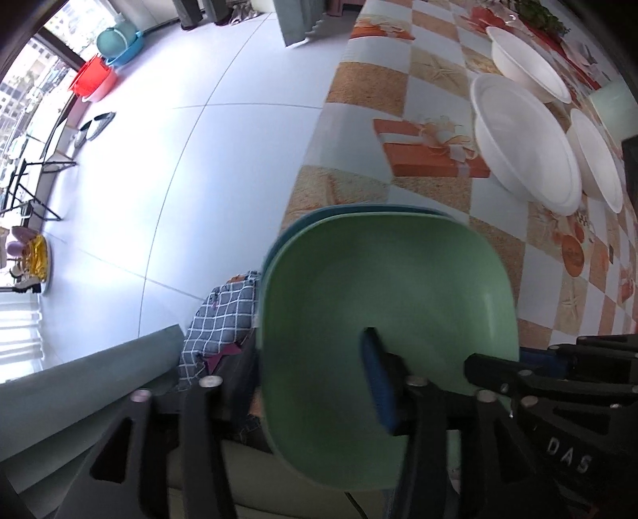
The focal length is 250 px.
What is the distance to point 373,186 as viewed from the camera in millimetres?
150

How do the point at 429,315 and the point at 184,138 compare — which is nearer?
the point at 429,315

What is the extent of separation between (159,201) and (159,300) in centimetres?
36.2

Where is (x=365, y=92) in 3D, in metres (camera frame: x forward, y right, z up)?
(0.154, 0.040, 0.140)

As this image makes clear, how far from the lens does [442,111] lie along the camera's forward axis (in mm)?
149

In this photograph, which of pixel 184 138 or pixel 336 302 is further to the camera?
pixel 184 138

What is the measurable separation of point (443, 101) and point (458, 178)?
0.076 m

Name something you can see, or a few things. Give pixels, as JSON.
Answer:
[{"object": "blue plate", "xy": [359, 210]}]

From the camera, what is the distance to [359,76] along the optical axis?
0.508 feet

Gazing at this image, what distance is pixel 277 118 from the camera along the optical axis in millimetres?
743

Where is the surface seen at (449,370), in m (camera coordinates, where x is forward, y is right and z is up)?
(0.125, 0.082, -0.060)

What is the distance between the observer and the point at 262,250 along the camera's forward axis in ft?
2.379

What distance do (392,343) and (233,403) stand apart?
0.091 m

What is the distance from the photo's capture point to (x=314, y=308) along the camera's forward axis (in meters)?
0.126

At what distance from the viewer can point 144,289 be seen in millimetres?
754

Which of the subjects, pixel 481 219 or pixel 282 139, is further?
pixel 282 139

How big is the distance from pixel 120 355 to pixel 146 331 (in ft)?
1.043

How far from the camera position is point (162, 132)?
2.552ft
